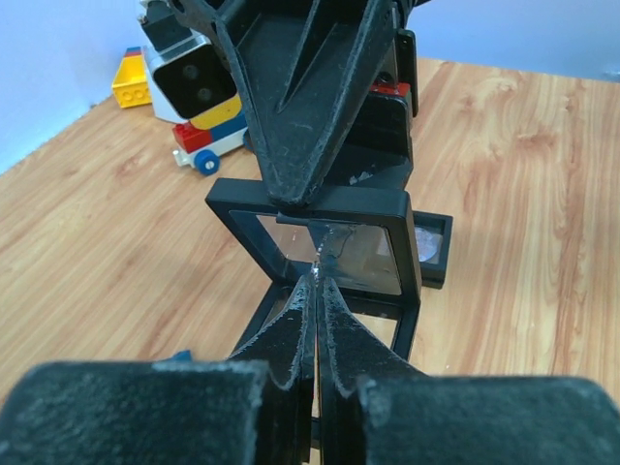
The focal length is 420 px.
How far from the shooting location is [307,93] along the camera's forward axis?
14.4cm

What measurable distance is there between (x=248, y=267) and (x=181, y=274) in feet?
0.207

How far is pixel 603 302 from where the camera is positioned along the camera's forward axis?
0.327m

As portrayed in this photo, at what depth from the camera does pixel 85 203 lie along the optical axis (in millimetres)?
477

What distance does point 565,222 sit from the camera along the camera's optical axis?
1.269 feet

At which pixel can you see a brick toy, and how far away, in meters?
[195,136], 0.466 meters

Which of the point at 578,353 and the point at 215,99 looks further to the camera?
the point at 578,353

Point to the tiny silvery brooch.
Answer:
[316,270]

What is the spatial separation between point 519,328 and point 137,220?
0.382m

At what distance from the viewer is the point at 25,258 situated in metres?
0.430

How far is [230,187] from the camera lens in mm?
145

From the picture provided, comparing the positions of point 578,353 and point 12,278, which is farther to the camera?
point 12,278

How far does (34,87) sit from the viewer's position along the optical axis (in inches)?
22.15

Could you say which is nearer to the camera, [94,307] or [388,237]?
[388,237]

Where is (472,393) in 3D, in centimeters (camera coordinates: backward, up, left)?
(-3.2, -1.3, -1.3)

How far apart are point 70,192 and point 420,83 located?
0.470m

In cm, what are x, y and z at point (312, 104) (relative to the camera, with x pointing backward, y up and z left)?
(-14.1, 4.3, -0.1)

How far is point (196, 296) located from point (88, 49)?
462 millimetres

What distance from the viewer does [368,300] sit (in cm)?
17.9
